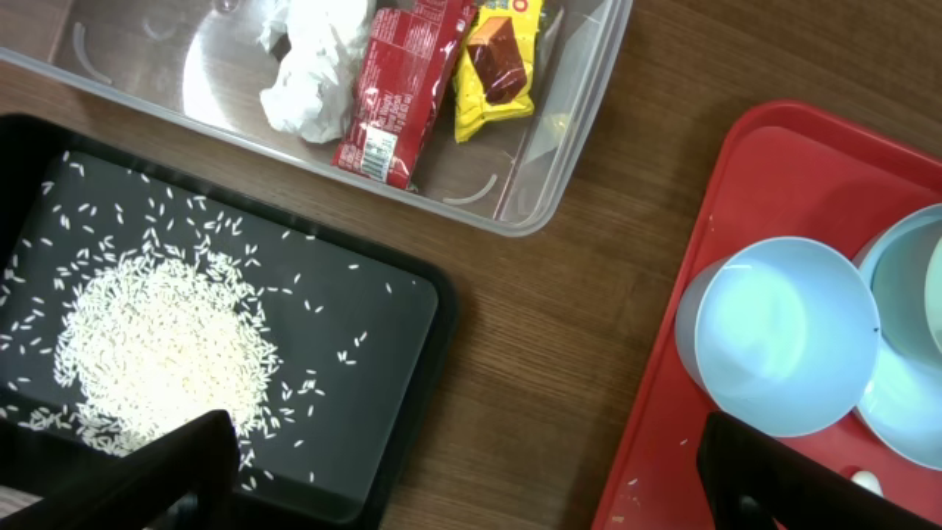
what in-plane offset gets the end effector aligned with the yellow wrapper seen at 495,61 in the wrist cam view
(Unit: cm)
Answer:
Right by 1.3 cm, up by 5.8 cm.
In gripper terms, how much left/right and up/down until the tool tip points at the red wrapper seen at 417,37 in cm?
Answer:
Left by 2.9 cm, up by 7.0 cm.
how far should the hand go to the side and up or down to be in front of the white tissue seen at 309,97
(Unit: cm)
Answer:
Left by 8.3 cm, up by 4.2 cm.
How far to the left or right of where the gripper is pointing is the red tray seen at 816,181 in cm?
Answer:
Right by 24.2 cm.
In which direction and by how much should the end effector translate sideways to align with the black tray seen at 380,396 in cm?
Answer:
Left by 5.7 cm.
